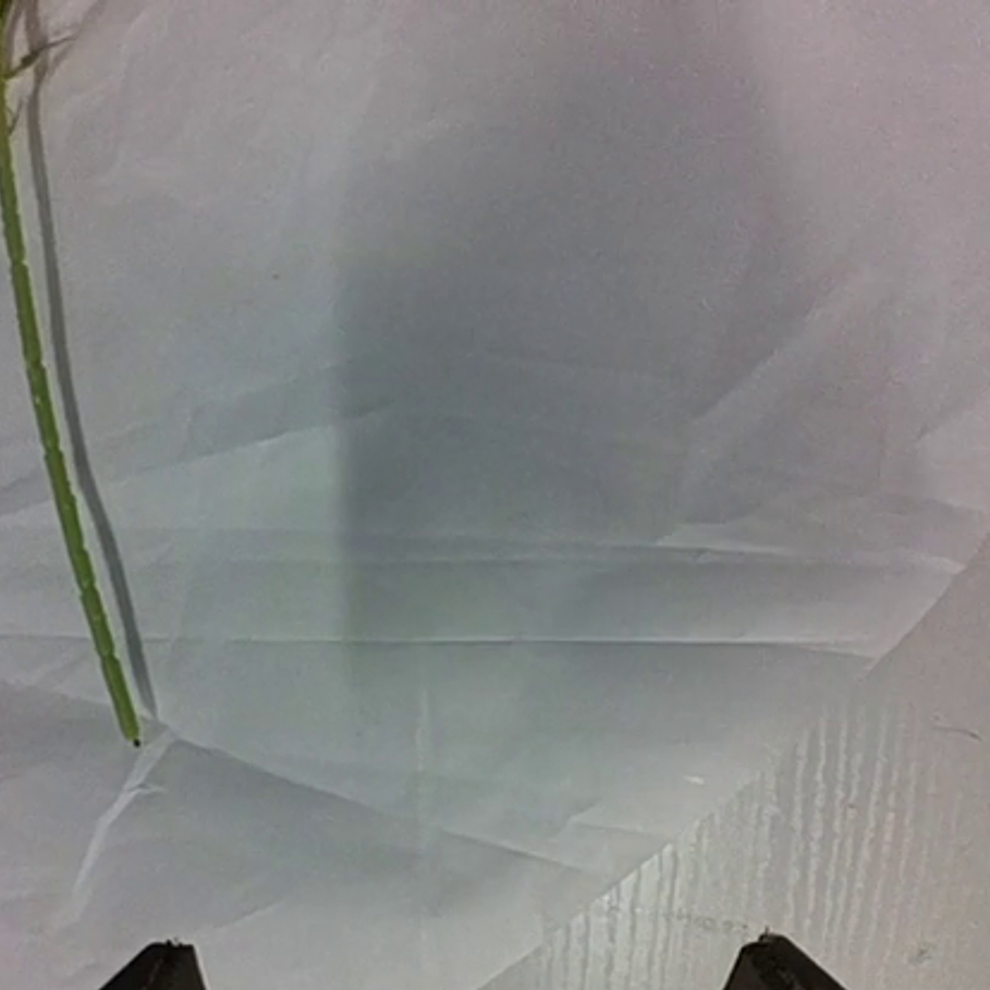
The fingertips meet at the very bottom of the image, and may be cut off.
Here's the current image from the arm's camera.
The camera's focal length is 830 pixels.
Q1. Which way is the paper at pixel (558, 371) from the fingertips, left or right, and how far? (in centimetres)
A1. 1.8 centimetres to the right

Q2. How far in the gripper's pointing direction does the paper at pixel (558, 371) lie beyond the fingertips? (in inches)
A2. approx. 4.2 inches

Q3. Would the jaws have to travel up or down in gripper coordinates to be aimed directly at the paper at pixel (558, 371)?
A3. up

